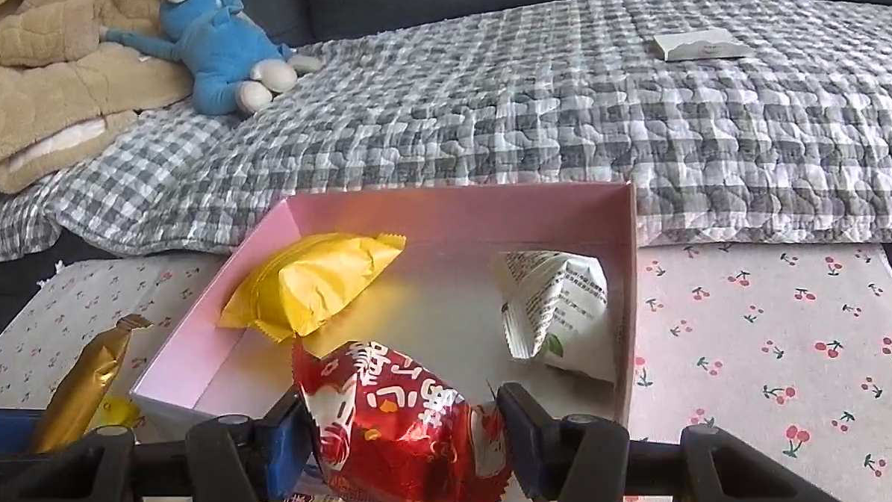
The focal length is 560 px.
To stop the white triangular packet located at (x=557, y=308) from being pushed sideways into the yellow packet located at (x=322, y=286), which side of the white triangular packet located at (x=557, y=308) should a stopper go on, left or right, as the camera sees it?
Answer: Left.
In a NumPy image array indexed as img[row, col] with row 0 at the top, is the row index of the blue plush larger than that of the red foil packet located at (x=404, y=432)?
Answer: No.
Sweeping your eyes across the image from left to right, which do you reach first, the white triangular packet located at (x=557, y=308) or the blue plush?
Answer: The blue plush.
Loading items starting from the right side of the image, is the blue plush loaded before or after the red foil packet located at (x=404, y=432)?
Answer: After.
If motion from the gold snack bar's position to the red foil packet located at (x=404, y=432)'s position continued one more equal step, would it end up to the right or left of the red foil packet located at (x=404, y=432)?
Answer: Right.
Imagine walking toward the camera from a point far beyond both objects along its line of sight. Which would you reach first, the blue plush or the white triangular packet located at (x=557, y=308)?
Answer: The blue plush.
